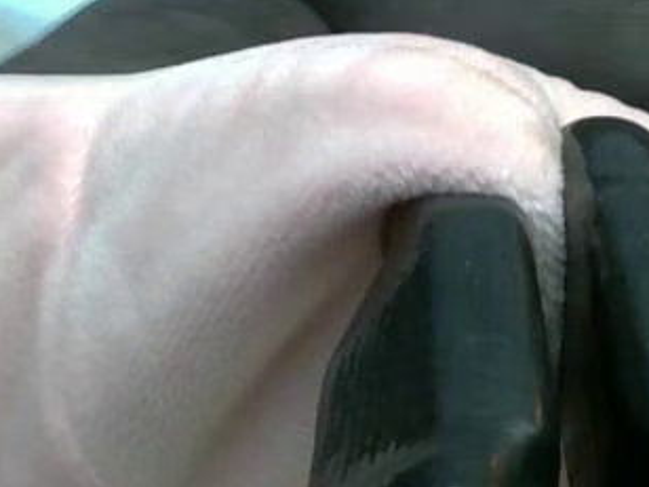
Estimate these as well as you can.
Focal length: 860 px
Checking: how far is the point at [371, 112] from my camera right now? A rough figure will do.
=> 0.08 m
How far away does the point at [376, 127] sit from the point where this was shot? A rough figure will do.
=> 0.08 m
Identify the one closer to the camera: the point at [525, 239] or the point at [140, 144].
=> the point at [525, 239]
